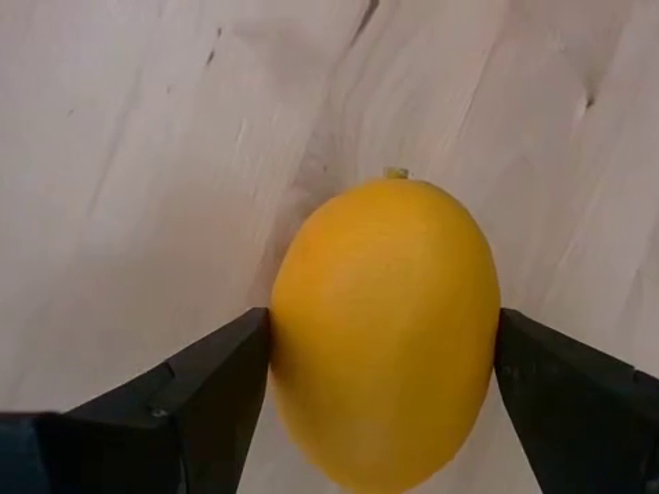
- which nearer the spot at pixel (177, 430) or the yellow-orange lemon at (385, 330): spot at pixel (177, 430)
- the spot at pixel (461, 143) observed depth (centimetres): 14.3
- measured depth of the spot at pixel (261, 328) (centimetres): 9.5
